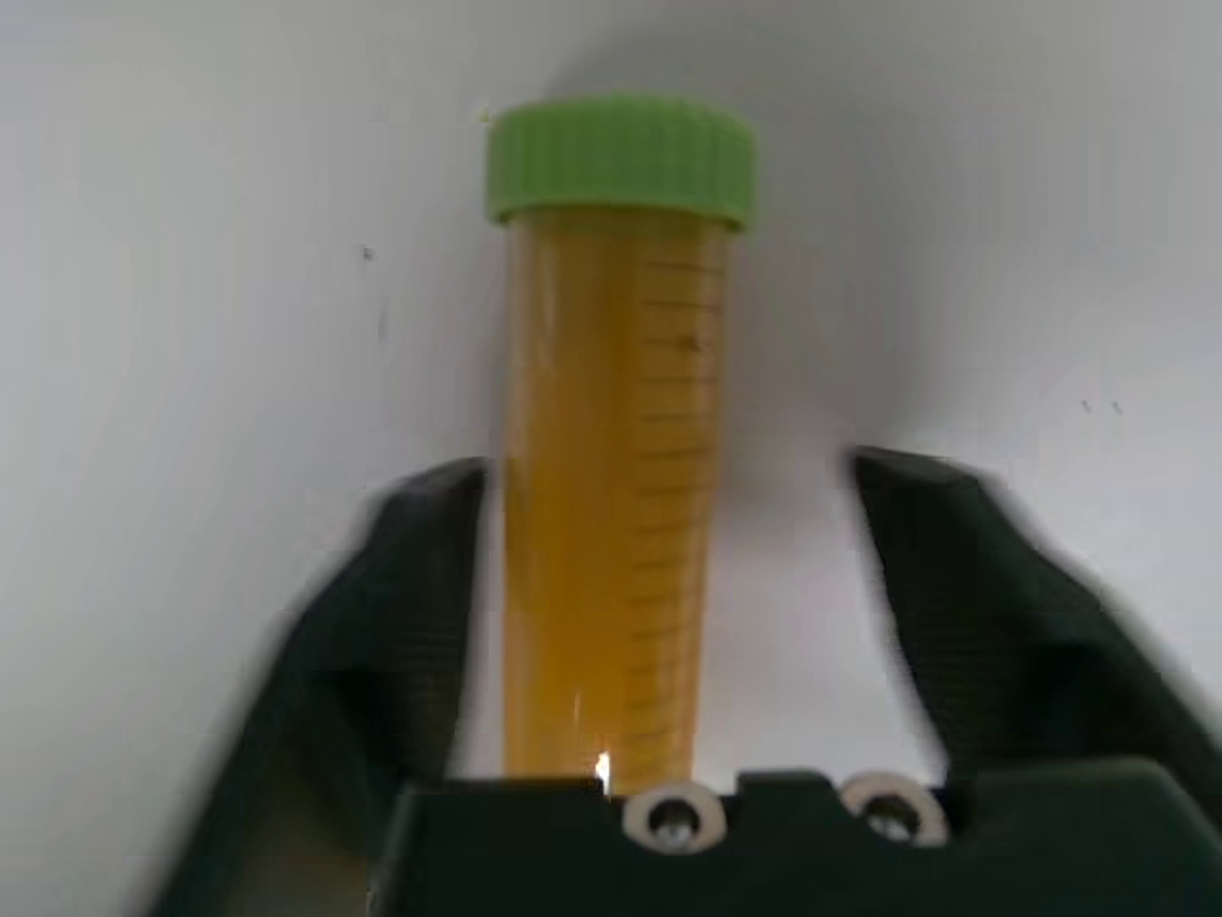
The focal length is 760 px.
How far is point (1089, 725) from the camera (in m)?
0.067
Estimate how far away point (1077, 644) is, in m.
0.067
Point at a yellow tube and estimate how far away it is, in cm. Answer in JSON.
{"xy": [617, 285], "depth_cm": 8.8}
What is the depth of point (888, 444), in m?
0.108
